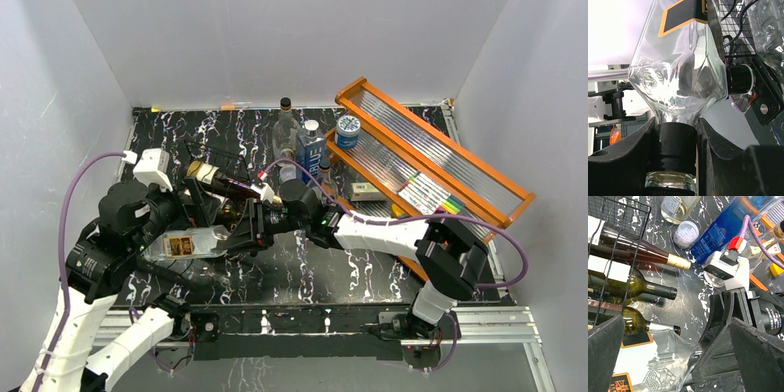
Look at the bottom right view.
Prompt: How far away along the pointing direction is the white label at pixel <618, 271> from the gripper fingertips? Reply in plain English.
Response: 18.7 cm ahead.

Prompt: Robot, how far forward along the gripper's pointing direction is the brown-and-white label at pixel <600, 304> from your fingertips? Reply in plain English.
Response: That'd be 10.8 cm.

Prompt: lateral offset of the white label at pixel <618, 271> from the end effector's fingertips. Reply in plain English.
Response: Close to 11.8 cm left.

